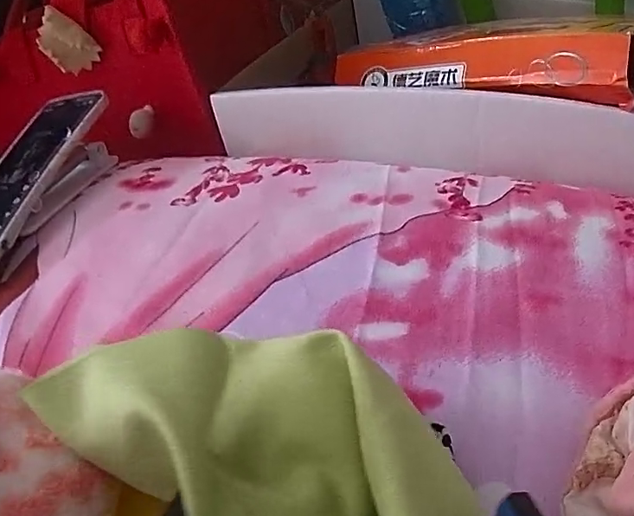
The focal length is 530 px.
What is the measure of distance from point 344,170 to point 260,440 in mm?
225

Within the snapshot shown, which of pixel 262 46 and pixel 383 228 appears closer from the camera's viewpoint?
pixel 383 228

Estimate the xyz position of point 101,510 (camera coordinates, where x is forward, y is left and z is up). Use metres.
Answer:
(0.123, 0.059, -0.065)

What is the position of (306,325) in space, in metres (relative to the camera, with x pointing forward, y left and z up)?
(0.223, 0.004, -0.028)

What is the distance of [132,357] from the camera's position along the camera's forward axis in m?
0.128

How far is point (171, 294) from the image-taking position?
255 mm

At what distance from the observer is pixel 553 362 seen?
0.185m

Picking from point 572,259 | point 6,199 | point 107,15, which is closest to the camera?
point 572,259

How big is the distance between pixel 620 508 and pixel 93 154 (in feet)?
1.365

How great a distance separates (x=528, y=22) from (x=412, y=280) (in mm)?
272

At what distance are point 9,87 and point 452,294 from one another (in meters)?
0.460

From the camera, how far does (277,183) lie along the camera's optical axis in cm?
31.8

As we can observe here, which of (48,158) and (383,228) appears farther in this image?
(48,158)

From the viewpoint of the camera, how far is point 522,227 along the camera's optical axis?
0.249 metres

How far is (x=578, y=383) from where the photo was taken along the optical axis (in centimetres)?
17.6

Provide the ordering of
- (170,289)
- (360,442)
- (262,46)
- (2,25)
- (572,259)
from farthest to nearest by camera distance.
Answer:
(2,25) → (262,46) → (170,289) → (572,259) → (360,442)

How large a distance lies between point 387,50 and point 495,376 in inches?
11.09

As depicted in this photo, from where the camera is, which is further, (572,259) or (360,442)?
(572,259)

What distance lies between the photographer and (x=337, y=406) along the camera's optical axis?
0.125 meters

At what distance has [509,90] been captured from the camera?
303 millimetres

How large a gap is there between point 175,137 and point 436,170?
21.6cm

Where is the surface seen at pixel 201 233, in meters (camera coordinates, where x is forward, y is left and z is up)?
(0.291, 0.064, 0.015)

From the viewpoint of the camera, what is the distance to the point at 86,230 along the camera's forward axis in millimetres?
322
